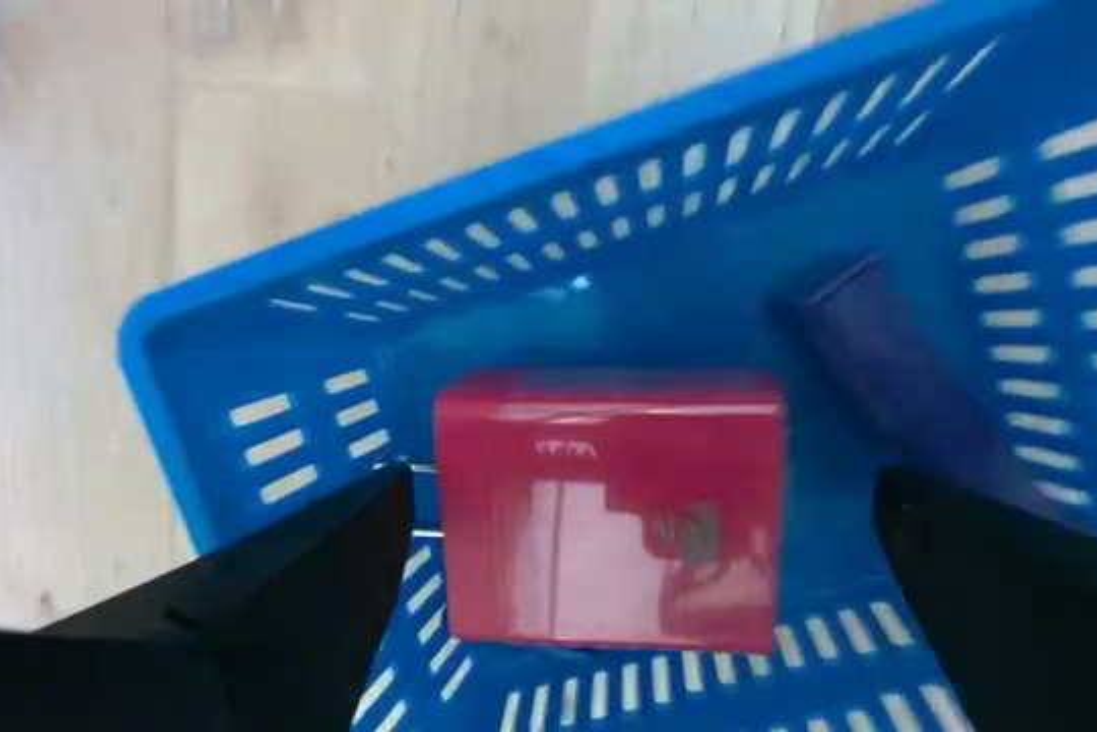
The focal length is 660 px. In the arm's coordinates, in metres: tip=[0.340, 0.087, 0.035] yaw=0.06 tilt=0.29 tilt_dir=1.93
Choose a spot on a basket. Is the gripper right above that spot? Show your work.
Basket: pixel (986, 141)
Spot straight below the gripper: (643, 482)
Gap right in the picture ≈ 0.066 m
Gap up in the picture ≈ 0.061 m
Picture right, in the arm's axes = (cos(yaw), sin(yaw)) = (cos(0.06), sin(0.06)) = (0.998, 0.060)
Picture up, in the arm's axes = (-sin(yaw), cos(yaw)) = (-0.060, 0.998)
Move = gap right * picture right + gap up * picture up = 0.066 * (0.998, 0.060) + 0.061 * (-0.060, 0.998) = (0.062, 0.065) m
Target = tip + move = (0.340, 0.087) + (0.062, 0.065) = (0.402, 0.152) m
Distance to move = sqrt(0.062^2 + 0.065^2) = 0.090 m
Lined up (within 0.02 m)? 0.090 >= 0.02, so no
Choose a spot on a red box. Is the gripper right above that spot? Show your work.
Red box: pixel (610, 468)
Spot straight below the gripper: (643, 482)
Gap right in the picture ≈ -0.006 m
Gap up in the picture ≈ 0.002 m
Picture right, in the arm's axes = (cos(yaw), sin(yaw)) = (cos(0.06), sin(0.06)) = (0.998, 0.060)
Picture up, in the arm's axes = (-sin(yaw), cos(yaw)) = (-0.060, 0.998)
Move = gap right * picture right + gap up * picture up = -0.006 * (0.998, 0.060) + 0.002 * (-0.060, 0.998) = (-0.006, 0.002) m
Target = tip + move = (0.340, 0.087) + (-0.006, 0.002) = (0.334, 0.089) m
Distance to move = sqrt((-0.006)^2 + 0.002^2) = 0.006 m
Lined up (within 0.02 m)? 0.006 < 0.02, so yes
